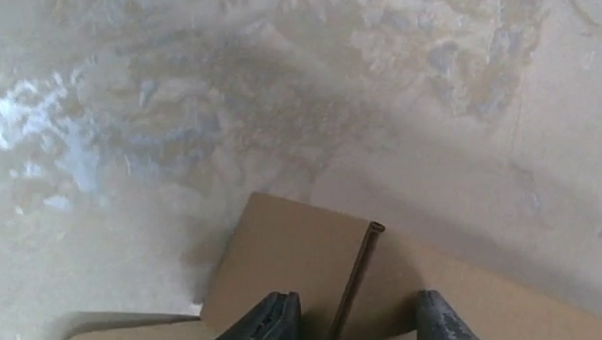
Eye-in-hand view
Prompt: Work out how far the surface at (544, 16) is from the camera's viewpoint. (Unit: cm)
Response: 25.4 cm

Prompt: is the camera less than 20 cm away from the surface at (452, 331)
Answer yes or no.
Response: Yes

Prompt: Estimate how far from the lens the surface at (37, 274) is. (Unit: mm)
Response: 202 mm

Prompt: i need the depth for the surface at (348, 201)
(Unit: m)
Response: 0.236 m

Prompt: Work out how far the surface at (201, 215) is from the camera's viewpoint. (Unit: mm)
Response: 217 mm

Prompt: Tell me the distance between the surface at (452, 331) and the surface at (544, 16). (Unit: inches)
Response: 7.8 in

